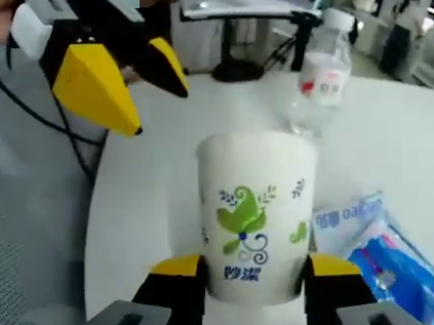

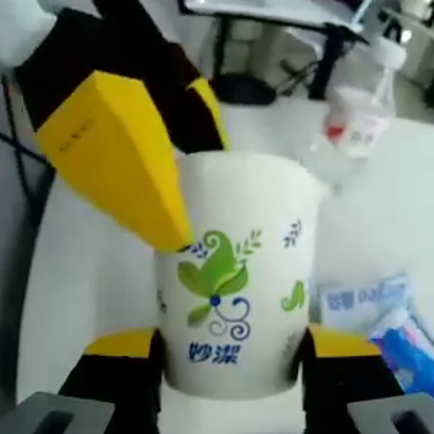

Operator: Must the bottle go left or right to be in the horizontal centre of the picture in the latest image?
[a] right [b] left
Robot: [b]
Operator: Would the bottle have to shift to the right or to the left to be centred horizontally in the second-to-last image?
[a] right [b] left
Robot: [b]
